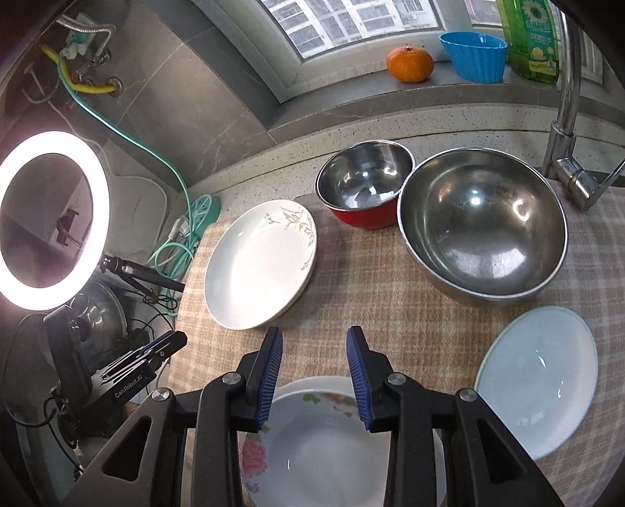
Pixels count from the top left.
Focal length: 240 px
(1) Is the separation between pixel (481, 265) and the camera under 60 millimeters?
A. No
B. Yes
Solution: A
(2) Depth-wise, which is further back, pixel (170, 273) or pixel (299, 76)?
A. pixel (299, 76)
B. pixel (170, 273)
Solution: B
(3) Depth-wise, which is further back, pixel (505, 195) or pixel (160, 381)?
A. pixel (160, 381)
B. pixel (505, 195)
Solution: A
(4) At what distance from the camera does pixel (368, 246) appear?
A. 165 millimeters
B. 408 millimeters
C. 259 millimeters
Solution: C
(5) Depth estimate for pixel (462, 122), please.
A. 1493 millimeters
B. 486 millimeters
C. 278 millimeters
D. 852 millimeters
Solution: C
